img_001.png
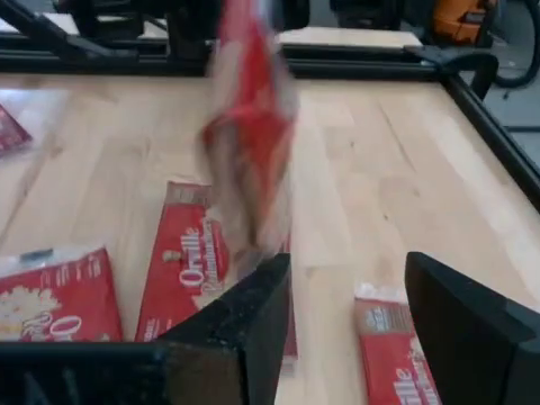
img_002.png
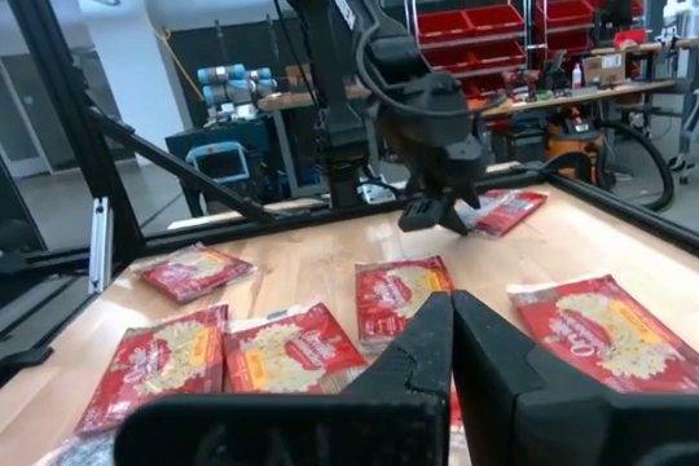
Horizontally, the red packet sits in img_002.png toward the right.
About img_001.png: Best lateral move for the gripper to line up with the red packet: left.
